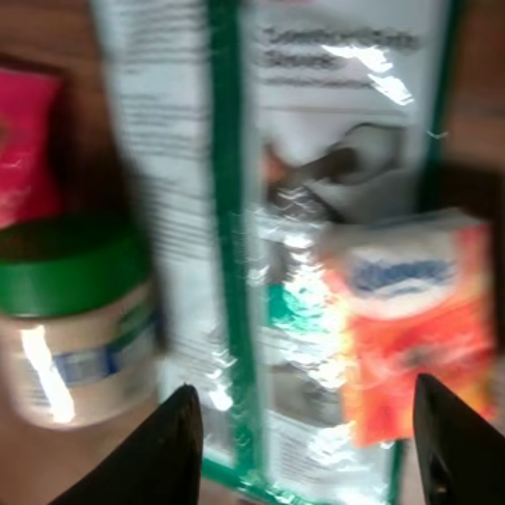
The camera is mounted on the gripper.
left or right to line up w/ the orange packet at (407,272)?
Right, judging by the image.
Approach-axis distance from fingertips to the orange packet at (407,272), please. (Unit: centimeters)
5.1 centimeters forward.
